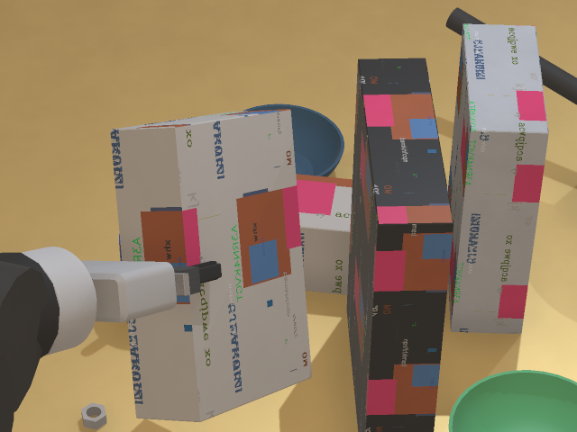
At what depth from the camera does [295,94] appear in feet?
5.984

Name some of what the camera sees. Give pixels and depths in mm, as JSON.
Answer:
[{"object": "nut", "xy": [91, 411], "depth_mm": 1481}]

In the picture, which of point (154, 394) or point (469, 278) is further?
point (469, 278)

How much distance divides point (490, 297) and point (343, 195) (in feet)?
0.531

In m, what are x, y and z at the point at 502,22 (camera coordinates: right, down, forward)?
(0.232, -0.210, 1.925)

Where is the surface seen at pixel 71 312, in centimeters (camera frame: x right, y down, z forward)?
(-14.1, 6.3, 115.8)

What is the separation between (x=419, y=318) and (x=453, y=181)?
301 millimetres

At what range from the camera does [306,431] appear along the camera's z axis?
1473mm

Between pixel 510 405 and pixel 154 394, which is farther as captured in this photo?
pixel 510 405

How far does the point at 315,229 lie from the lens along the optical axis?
155.1 cm

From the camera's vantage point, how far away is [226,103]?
181.0 cm

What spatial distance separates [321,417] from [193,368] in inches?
9.73

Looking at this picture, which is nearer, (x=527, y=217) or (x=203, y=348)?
(x=203, y=348)

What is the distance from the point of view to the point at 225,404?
4.249 ft

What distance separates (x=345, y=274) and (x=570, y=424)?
9.69 inches

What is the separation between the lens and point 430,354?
4.387ft

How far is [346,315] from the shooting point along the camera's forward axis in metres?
1.578

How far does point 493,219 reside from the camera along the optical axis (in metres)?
1.475
